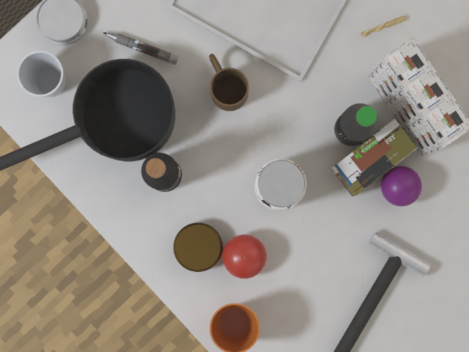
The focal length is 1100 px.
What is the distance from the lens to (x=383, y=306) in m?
1.915

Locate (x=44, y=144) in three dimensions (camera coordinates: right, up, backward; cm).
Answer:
(-31.5, 5.2, -182.2)

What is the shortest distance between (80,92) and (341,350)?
0.626 metres

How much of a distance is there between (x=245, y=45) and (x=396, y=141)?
1.035 feet

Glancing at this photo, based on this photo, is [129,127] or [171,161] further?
[129,127]

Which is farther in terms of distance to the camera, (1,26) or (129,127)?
(1,26)

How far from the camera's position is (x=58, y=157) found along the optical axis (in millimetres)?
1927

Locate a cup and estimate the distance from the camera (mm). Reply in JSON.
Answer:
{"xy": [41, 74], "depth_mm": 1930}

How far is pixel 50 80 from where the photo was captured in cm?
192.9

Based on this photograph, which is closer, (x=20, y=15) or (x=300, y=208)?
(x=300, y=208)

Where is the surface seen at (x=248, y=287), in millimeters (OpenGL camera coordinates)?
(24, -195, -1917)

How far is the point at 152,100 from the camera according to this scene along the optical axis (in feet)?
6.325

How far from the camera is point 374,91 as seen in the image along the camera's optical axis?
193.2 cm

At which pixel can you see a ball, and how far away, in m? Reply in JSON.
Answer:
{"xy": [401, 186], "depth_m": 1.855}

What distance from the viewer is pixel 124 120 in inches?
75.83

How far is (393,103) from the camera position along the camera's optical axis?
73.43 inches

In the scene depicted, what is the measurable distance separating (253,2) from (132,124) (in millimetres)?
303

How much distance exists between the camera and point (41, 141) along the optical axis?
1824 mm

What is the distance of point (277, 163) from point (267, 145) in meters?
0.151
